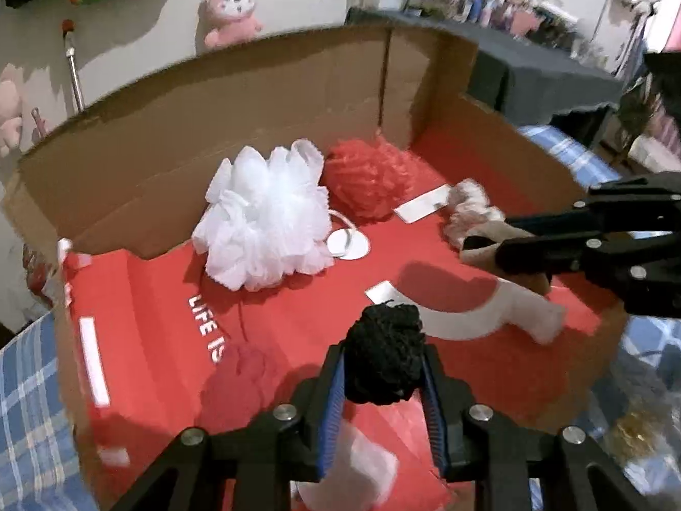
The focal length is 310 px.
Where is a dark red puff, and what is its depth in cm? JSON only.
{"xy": [237, 380], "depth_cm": 14.2}
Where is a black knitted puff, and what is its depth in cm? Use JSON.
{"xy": [384, 355], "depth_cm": 10.5}
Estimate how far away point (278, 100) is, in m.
0.190
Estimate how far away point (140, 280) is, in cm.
18.3
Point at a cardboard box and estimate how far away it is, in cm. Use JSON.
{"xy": [257, 124], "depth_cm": 19.4}
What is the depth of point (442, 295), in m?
0.221
